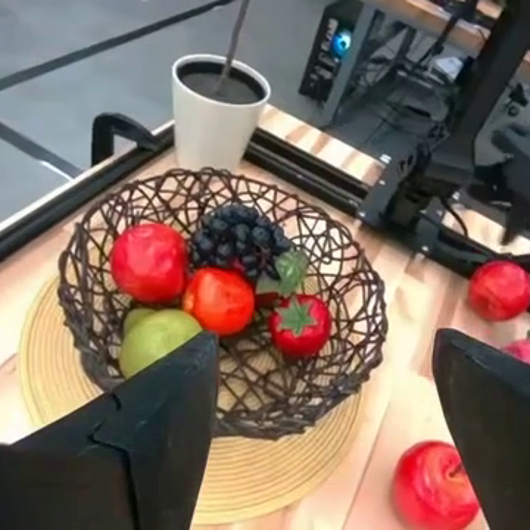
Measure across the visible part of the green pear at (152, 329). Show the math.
Physical size ≈ 6.4 cm
Endpoints: (119, 350), (182, 312)
Size in pixels = √((182 - 119)² + (350 - 312)²) = 74 px
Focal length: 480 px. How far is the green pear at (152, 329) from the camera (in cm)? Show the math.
Distance from the camera = focal length · physical size / size in pixels = 480 · 6.4 / 74 = 41.5 cm
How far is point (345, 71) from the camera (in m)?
1.970
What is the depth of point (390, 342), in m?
0.599
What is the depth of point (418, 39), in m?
2.810
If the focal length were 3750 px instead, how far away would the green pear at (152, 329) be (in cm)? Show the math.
Distance from the camera = focal length · physical size / size in pixels = 3750 · 6.4 / 74 = 324.3 cm
